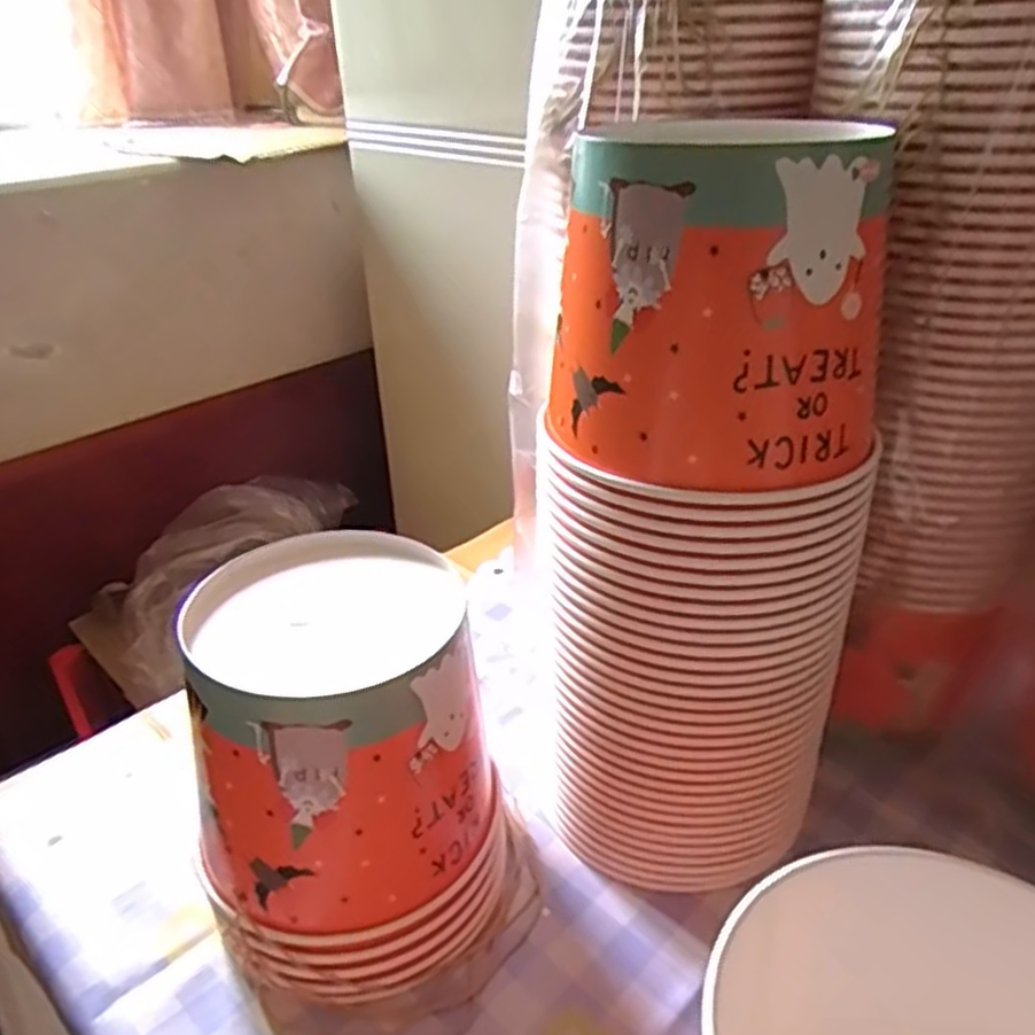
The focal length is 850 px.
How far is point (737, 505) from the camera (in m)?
0.362
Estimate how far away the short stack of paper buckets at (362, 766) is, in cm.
42.8
